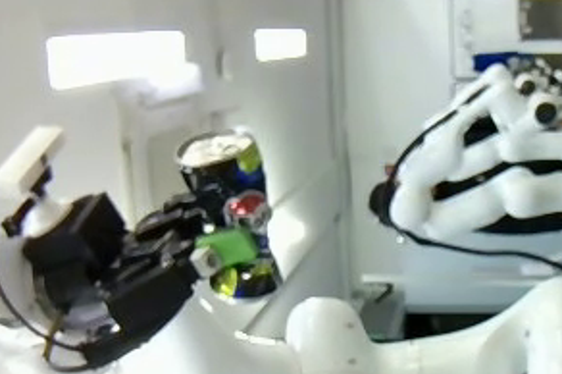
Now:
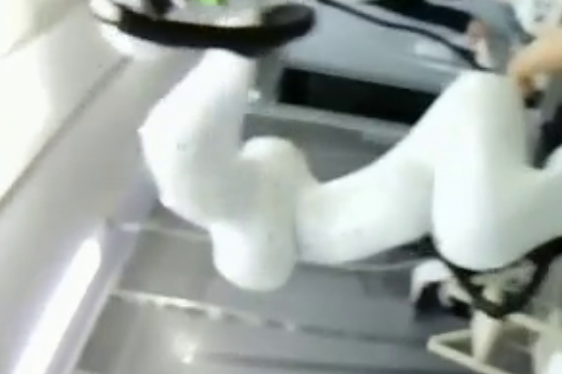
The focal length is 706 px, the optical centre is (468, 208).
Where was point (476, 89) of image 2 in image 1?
[554, 283]
